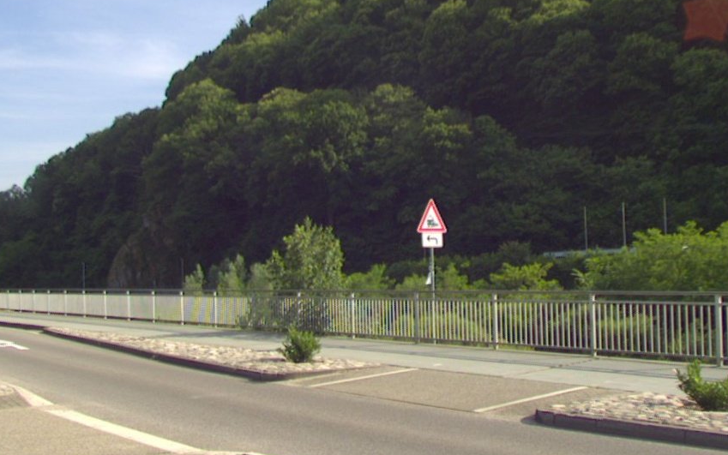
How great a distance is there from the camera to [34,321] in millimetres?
37452

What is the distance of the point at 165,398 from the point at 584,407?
19.3 ft

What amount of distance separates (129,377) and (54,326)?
19.7m

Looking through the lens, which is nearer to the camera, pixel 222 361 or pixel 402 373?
pixel 402 373

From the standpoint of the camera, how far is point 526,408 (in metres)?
11.3

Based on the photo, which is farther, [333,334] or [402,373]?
[333,334]

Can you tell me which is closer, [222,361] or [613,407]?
[613,407]

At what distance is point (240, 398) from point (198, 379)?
3249mm

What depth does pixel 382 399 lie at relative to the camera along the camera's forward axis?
12284mm

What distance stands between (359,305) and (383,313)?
90 centimetres

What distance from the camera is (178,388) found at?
1355 cm

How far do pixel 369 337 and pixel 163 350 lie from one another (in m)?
5.46

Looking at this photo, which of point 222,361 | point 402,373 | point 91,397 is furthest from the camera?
point 222,361

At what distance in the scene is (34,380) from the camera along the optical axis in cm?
1473

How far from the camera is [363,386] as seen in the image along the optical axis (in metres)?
13.8

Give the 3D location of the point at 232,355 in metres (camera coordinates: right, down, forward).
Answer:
(-2.96, 2.78, 18.97)

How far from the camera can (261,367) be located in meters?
16.0

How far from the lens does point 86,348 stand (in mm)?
23982

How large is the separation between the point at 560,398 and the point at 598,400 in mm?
515

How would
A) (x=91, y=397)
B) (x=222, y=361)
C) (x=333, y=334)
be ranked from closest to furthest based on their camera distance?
1. (x=91, y=397)
2. (x=222, y=361)
3. (x=333, y=334)

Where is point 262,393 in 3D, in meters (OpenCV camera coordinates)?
(-1.55, 2.47, 12.94)

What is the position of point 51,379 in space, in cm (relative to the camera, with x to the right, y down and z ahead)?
(-557, 262, 1488)

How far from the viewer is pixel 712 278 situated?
5319 centimetres
